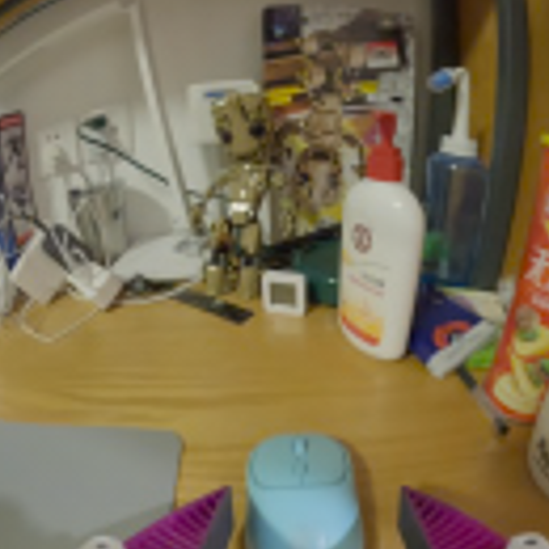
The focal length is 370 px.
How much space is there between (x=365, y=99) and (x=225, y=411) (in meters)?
0.395

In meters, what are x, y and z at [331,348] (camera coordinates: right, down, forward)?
(0.051, 0.066, 0.326)

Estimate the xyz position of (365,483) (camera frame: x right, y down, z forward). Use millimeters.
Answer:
(56, 128, 198)

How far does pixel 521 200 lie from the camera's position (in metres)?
0.317

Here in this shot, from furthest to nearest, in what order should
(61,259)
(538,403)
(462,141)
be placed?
(61,259), (462,141), (538,403)

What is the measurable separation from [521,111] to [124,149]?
1.717 feet

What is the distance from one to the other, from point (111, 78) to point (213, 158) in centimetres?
22.3

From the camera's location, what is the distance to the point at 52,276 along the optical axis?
0.452 meters

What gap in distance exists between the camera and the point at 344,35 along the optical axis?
384 millimetres

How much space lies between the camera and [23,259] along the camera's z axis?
0.418 meters

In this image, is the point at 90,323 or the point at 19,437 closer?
the point at 19,437

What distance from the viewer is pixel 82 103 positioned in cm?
47.8

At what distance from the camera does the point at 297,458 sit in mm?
193

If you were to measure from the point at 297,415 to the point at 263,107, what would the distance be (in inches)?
12.94

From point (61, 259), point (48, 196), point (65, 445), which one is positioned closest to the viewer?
point (65, 445)

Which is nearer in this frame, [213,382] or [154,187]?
[213,382]

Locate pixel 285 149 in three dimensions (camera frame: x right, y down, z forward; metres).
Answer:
(0.011, -0.161, 0.455)

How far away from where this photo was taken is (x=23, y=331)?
1.307 ft

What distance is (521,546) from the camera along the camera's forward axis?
7.0cm

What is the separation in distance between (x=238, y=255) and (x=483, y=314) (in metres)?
0.268

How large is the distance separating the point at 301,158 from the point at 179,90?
0.707 ft

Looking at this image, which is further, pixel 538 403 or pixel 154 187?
pixel 154 187

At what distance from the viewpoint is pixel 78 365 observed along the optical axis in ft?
1.074
